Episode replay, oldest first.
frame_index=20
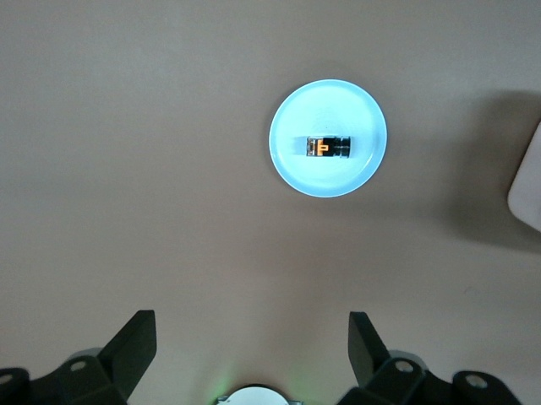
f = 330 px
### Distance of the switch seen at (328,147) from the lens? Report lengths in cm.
Approx. 50.2 cm

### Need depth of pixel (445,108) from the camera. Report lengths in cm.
Approx. 51.6 cm

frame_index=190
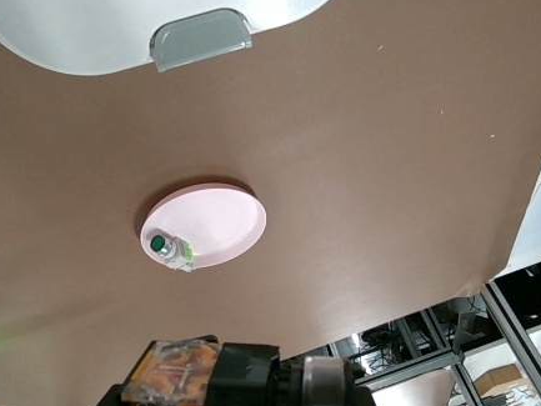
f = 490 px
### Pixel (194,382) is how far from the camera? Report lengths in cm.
Approx. 13.9 cm

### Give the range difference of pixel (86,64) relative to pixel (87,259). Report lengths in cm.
Approx. -38.8 cm

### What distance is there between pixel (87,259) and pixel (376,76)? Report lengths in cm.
Approx. 46.5 cm

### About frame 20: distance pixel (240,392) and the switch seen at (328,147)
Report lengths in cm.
Approx. 54.7 cm

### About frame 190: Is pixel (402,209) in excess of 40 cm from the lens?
Yes

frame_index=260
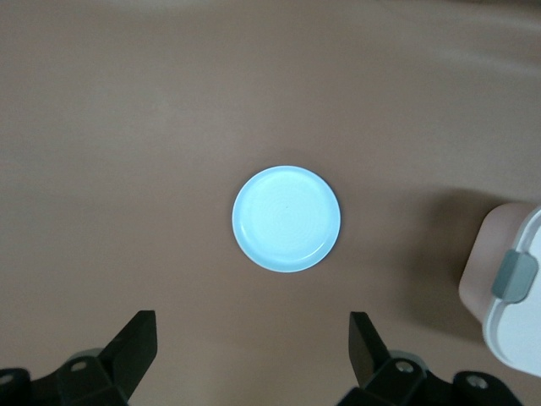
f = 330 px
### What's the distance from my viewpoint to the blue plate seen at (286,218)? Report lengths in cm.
Approx. 57.9 cm

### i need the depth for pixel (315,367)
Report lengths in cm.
Approx. 61.5 cm

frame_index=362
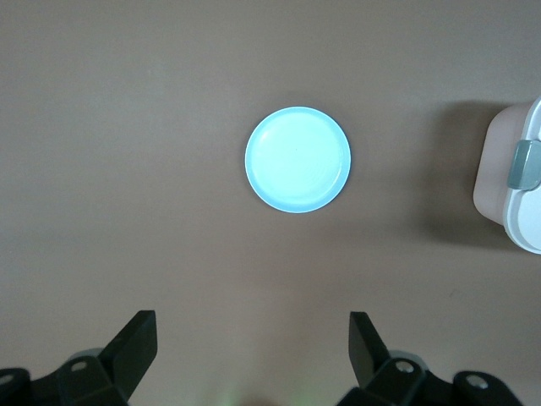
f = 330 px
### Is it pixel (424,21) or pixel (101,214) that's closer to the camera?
Pixel (424,21)

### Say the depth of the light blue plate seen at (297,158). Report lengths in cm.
Approx. 59.1 cm

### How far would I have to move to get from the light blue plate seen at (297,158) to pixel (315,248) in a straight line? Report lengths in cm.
Approx. 17.3 cm

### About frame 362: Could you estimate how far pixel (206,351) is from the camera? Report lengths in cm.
Approx. 68.0 cm

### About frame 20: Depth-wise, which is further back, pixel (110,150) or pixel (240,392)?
Pixel (240,392)

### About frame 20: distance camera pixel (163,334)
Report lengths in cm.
Approx. 66.8 cm

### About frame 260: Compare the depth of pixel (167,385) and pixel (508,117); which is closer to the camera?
Pixel (508,117)

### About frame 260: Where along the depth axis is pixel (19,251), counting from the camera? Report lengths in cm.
Approx. 63.7 cm

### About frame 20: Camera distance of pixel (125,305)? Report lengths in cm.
Approx. 65.0 cm

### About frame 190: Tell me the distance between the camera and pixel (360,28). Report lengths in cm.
Approx. 53.0 cm

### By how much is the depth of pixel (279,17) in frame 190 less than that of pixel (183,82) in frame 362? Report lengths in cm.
26.1 cm

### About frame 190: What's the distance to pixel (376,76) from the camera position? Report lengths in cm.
Approx. 58.8 cm

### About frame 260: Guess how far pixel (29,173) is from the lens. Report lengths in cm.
Approx. 61.4 cm

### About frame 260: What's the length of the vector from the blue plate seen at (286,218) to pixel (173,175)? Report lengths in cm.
Approx. 21.7 cm

